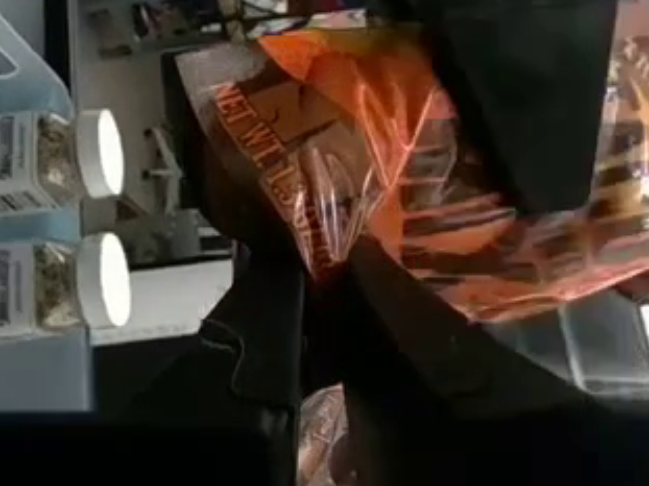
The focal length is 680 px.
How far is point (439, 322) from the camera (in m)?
0.075
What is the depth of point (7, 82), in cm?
35.7
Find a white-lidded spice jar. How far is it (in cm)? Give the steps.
Position in the image: (3, 293)
Endpoints: (4, 245), (16, 338)
Size in pixels = √((16 − 4)² + (338 − 245)²) = 94 px
True size ≈ 4.3 cm
Depth = focal length × true size ÷ size in pixels = 680 × 4.3 ÷ 94 = 31.1 cm
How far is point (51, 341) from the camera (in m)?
0.350
